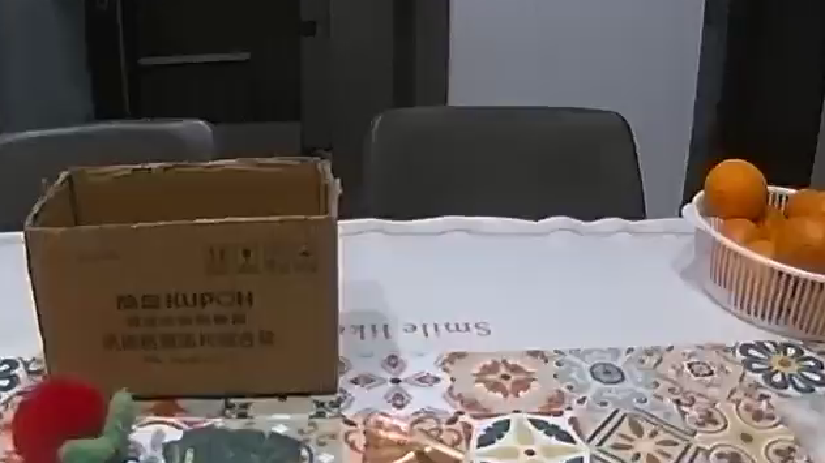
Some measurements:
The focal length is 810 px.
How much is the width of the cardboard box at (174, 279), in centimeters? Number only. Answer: 22.6
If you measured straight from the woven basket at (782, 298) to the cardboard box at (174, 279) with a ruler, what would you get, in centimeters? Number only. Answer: 55.3
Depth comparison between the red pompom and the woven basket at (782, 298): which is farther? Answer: woven basket
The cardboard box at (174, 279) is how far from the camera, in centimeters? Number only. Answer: 57.5
